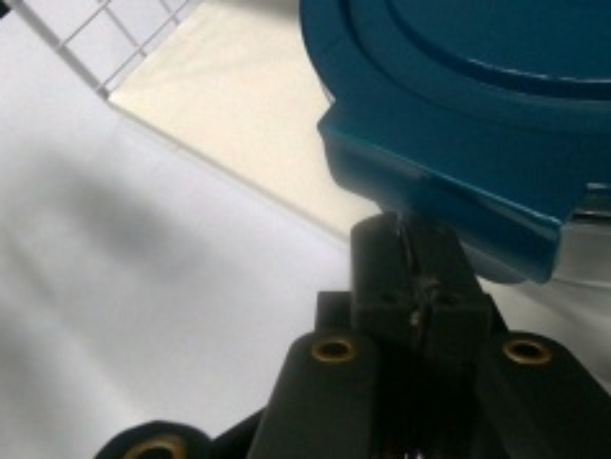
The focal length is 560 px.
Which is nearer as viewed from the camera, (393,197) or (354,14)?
(393,197)

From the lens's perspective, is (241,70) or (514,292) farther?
(241,70)

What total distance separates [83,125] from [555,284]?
0.250 meters

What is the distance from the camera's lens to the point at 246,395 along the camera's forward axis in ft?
0.577

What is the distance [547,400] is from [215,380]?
13.8 cm

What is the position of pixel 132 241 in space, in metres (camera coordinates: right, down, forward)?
(-0.071, 0.005, 0.235)

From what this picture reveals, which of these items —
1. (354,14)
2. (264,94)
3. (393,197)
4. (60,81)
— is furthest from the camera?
(60,81)

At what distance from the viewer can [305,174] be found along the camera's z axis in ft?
0.647

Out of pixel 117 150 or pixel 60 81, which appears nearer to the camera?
pixel 117 150

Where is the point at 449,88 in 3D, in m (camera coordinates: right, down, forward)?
(0.025, -0.024, 0.096)

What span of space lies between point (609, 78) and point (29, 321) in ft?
0.743

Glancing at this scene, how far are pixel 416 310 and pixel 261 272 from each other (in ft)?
0.419

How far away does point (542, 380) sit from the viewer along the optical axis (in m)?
0.064

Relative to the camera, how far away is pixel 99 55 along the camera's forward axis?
0.333 m

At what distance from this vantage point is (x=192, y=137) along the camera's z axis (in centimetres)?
23.4

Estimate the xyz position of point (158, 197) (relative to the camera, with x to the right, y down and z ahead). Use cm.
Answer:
(-6.3, -1.4, 24.5)

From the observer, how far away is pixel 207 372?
7.32 inches

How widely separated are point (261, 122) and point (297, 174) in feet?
0.116

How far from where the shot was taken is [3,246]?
10.59 inches

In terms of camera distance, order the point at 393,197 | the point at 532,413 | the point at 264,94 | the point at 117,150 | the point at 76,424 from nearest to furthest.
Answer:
the point at 532,413 → the point at 393,197 → the point at 76,424 → the point at 264,94 → the point at 117,150

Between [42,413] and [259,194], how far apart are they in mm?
112

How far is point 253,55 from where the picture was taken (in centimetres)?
24.7

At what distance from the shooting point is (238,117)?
0.749ft
